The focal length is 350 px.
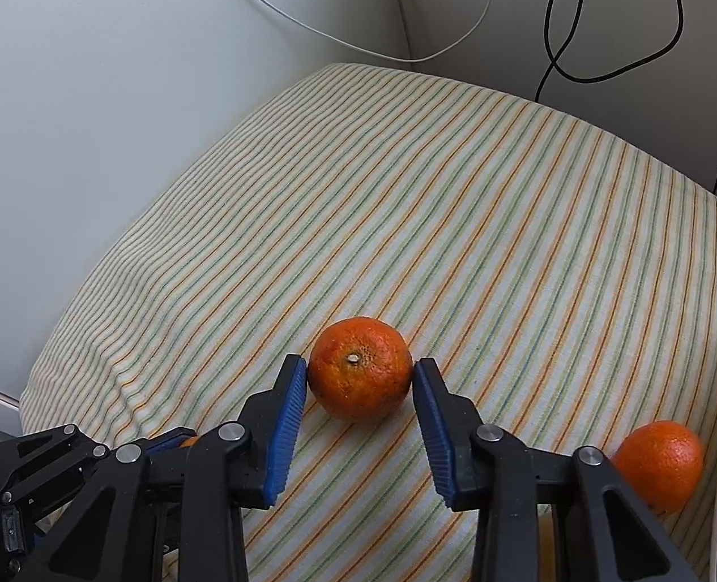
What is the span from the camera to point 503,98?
0.668 ft

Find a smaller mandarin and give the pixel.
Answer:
(660, 464)

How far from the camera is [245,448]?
7.4 cm

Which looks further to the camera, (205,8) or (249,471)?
(205,8)

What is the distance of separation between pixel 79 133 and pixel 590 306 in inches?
12.98

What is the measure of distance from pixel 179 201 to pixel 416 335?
0.676 feet

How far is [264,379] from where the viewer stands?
5.79 inches

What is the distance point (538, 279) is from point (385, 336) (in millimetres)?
76

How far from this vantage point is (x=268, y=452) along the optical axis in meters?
0.073

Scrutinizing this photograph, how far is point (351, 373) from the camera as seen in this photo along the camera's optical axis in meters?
0.111

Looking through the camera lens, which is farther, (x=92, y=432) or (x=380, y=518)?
(x=92, y=432)

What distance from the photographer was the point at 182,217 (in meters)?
0.223

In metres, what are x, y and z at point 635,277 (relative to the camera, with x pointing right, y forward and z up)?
(0.130, 0.125, 0.005)

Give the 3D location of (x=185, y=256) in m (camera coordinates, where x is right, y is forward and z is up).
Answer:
(-0.109, 0.199, 0.021)

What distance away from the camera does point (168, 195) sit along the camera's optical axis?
24.6 centimetres

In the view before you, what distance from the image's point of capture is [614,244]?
0.445 feet

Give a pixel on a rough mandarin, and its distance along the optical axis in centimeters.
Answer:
(361, 376), 11.1 centimeters

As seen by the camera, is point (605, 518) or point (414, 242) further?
point (414, 242)
